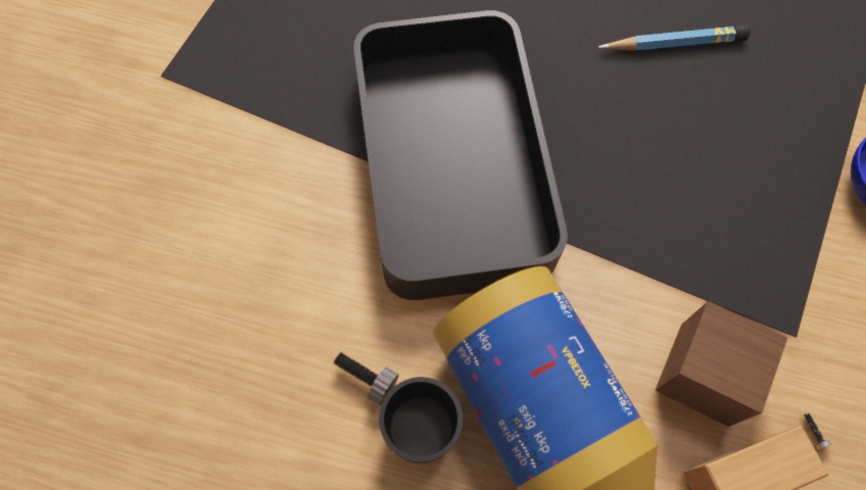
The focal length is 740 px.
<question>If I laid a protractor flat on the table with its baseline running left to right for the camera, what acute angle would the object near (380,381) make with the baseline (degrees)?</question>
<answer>about 31°</answer>
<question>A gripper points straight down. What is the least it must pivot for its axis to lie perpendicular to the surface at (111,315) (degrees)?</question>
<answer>about 0°</answer>
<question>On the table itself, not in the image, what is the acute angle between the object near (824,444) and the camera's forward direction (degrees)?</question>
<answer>about 22°</answer>
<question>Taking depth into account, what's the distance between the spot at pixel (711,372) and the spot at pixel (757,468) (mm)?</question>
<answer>about 49 mm</answer>
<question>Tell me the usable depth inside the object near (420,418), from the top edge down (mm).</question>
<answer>about 29 mm</answer>
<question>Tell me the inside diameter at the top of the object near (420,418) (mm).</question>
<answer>about 36 mm</answer>
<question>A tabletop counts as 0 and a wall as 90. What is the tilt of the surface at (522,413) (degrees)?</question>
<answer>about 36°</answer>
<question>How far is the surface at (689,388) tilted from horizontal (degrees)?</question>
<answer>about 90°</answer>
